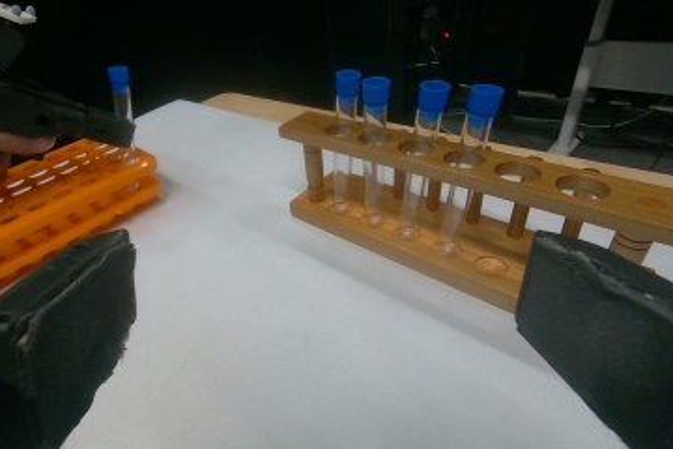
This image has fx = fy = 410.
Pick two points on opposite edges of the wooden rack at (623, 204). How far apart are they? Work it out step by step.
Actual size ≈ 8.9 cm
Opposite edges: (458, 286), (487, 149)
Size in pixels = √((487 − 458)² + (286 − 149)²) = 140 px
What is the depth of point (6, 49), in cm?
31.1
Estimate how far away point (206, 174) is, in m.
0.447
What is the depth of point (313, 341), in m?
0.252
